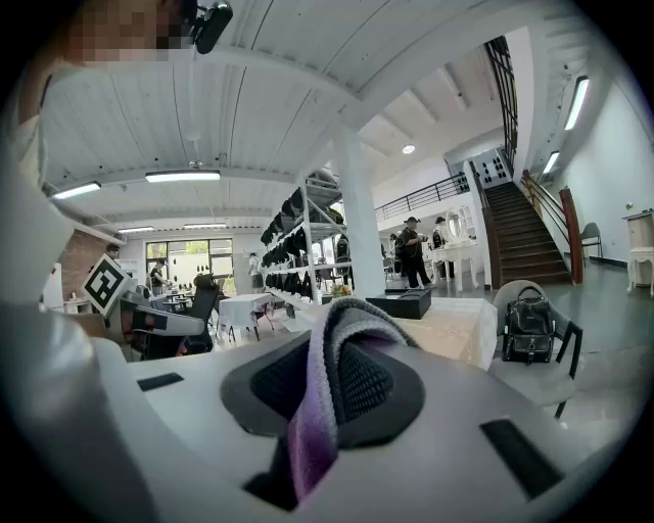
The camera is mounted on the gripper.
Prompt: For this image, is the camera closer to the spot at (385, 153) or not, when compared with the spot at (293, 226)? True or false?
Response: False

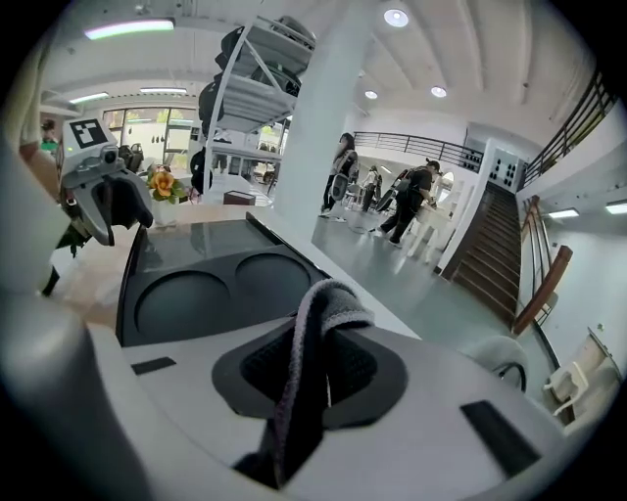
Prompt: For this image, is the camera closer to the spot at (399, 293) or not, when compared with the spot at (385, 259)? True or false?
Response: True

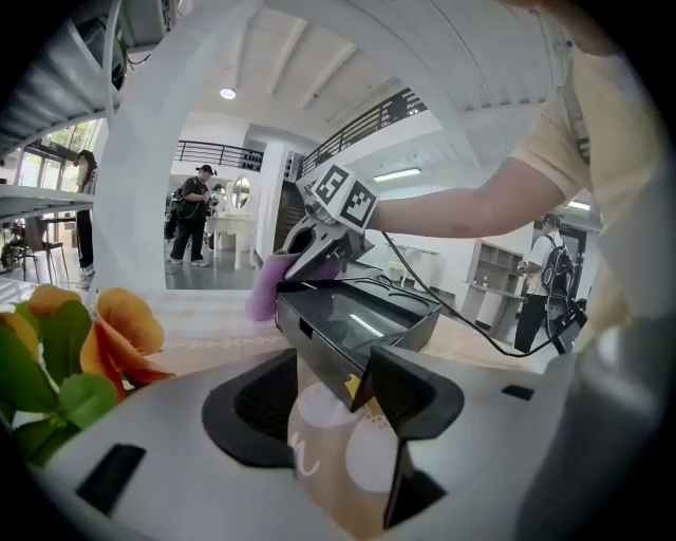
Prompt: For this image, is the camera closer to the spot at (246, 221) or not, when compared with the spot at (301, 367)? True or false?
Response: False

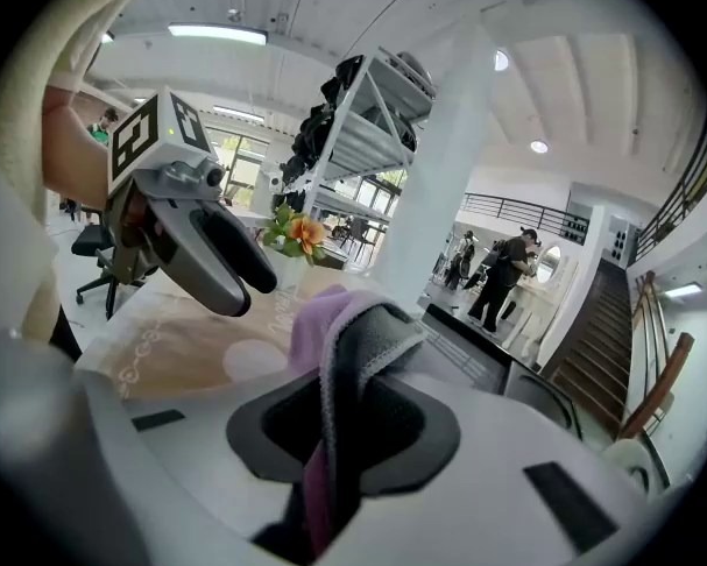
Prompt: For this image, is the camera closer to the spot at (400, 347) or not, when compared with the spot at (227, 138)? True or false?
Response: True

